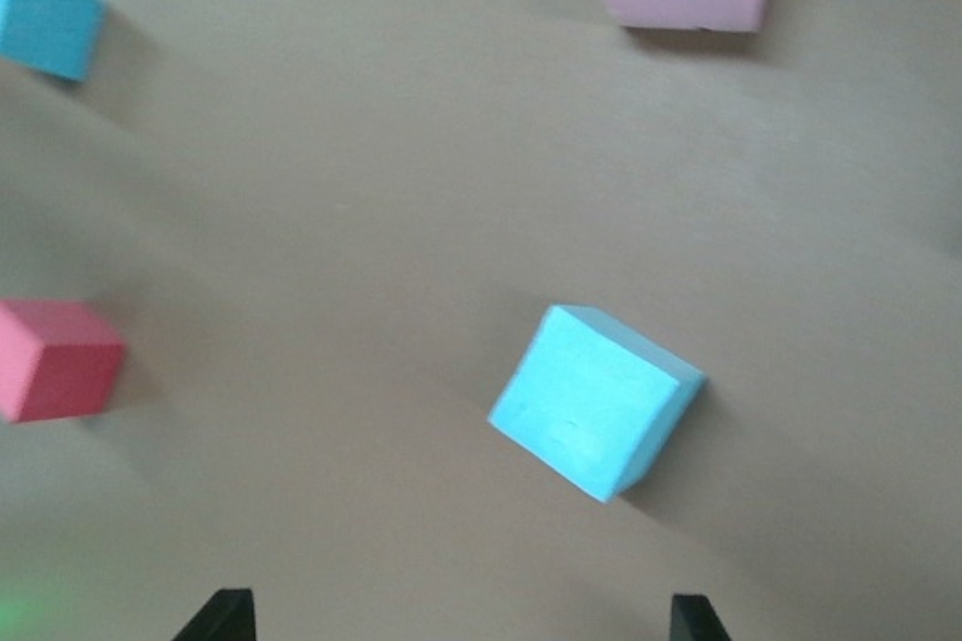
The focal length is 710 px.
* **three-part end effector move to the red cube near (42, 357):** left by 298 mm, up by 21 mm, forward by 305 mm
